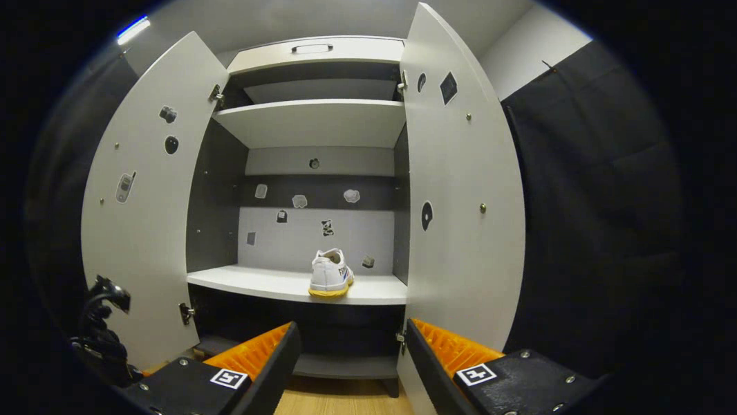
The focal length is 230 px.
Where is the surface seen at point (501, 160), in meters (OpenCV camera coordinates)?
(0.102, -0.042, 0.142)

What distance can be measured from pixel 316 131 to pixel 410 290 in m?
0.511

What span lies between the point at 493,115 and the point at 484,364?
189 millimetres

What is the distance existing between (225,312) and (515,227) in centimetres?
69.3

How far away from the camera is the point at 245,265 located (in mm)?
615

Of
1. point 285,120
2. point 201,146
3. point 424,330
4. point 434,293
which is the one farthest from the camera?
point 285,120

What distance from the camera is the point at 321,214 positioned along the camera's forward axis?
672 millimetres

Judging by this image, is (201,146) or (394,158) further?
(394,158)

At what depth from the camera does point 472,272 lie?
0.173 metres

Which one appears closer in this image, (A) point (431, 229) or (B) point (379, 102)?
(A) point (431, 229)

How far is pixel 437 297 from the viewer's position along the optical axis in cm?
23.4

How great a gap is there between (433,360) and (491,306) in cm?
8.0

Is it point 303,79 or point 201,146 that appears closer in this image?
point 201,146

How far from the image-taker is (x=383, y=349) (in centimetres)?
42.0

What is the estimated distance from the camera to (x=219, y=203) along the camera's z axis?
508 millimetres

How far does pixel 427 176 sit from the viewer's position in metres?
0.308

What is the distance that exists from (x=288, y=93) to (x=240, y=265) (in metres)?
0.634

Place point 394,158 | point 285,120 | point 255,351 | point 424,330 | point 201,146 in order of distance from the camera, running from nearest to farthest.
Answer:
point 255,351
point 424,330
point 201,146
point 285,120
point 394,158

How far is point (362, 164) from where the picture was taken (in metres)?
0.712

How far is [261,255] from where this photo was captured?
24.82 inches

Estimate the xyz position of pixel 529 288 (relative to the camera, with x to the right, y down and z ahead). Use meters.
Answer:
(0.634, 0.335, 0.628)

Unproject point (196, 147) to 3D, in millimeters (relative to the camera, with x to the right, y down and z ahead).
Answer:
(-378, -160, 365)

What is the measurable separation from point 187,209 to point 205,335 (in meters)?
0.357
